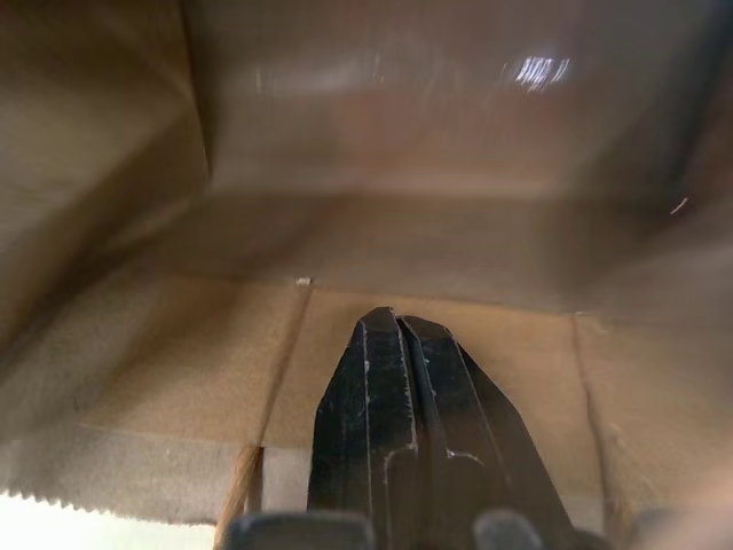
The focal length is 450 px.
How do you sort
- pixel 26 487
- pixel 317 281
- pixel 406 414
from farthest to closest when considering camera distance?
pixel 317 281, pixel 26 487, pixel 406 414

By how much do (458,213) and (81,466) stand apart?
12.3 centimetres

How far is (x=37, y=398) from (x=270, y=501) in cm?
6.0

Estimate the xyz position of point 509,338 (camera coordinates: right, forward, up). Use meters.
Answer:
(0.037, 0.112, -0.015)

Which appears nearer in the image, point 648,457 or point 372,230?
point 648,457

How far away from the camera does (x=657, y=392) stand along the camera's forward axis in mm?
96

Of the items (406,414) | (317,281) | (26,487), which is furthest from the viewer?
(317,281)

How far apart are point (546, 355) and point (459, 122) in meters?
0.09

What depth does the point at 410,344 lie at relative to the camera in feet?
0.27

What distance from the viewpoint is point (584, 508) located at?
82mm

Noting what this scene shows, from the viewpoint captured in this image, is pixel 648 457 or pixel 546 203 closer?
pixel 648 457

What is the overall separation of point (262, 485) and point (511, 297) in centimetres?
7.8

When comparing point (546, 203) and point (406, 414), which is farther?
point (546, 203)

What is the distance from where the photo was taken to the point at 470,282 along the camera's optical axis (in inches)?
5.03

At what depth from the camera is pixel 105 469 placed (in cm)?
9.3

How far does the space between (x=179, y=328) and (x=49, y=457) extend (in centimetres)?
3.8

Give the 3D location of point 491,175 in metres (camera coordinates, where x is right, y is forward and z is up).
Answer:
(0.045, 0.154, 0.035)

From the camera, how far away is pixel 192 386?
10.3cm

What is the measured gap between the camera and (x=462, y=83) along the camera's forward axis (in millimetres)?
151

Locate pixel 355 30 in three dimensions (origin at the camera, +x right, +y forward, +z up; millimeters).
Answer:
(-2, 147, 81)

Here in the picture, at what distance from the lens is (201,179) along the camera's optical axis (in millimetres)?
161

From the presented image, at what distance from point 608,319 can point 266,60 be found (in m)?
0.13

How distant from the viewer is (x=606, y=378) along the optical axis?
0.329 ft
